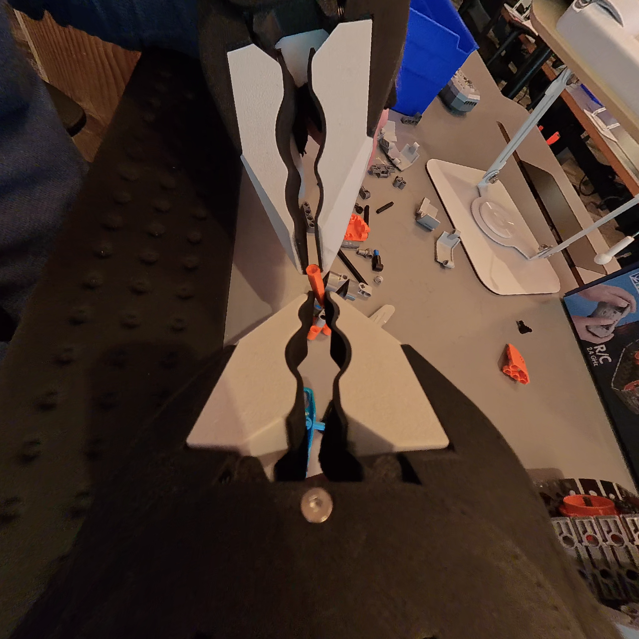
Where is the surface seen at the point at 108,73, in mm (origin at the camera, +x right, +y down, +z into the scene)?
(-405, -474, 516)

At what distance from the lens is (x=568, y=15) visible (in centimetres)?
24.3

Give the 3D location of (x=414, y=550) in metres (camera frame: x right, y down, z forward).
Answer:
(0.016, 0.038, 0.044)

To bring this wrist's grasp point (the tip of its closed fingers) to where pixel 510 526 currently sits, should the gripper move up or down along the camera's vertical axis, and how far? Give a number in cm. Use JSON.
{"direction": "down", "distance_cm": 5.4}

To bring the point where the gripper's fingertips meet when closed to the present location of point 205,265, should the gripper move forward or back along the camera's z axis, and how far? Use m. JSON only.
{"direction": "forward", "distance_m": 0.030}

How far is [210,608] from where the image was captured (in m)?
0.038

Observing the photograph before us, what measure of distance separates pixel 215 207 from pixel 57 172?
0.346 ft

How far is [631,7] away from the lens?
21.7 centimetres

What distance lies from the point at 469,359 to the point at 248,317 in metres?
0.214

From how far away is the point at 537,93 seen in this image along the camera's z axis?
182.0 centimetres

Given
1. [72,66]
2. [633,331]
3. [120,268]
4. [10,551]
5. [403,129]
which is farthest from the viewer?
[72,66]

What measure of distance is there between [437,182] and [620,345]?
293 mm

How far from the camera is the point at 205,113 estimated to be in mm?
238

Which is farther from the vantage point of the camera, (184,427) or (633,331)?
(633,331)

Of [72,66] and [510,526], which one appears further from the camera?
[72,66]

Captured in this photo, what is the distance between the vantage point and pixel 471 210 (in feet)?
1.217

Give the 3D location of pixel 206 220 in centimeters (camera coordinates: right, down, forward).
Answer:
(-8.3, -7.2, 19.6)

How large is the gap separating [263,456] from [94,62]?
78.5cm

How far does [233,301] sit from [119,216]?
88 millimetres

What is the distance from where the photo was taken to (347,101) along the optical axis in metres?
0.116

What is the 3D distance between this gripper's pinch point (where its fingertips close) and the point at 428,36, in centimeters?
40.1

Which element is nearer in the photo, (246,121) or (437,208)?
(246,121)

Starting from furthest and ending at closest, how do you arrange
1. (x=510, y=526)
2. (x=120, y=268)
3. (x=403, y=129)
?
1. (x=403, y=129)
2. (x=120, y=268)
3. (x=510, y=526)

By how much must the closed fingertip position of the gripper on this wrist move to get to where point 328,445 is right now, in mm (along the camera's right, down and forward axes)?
(5, 101, 30)

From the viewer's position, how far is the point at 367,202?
30.6 cm

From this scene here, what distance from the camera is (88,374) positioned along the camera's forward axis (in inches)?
5.32
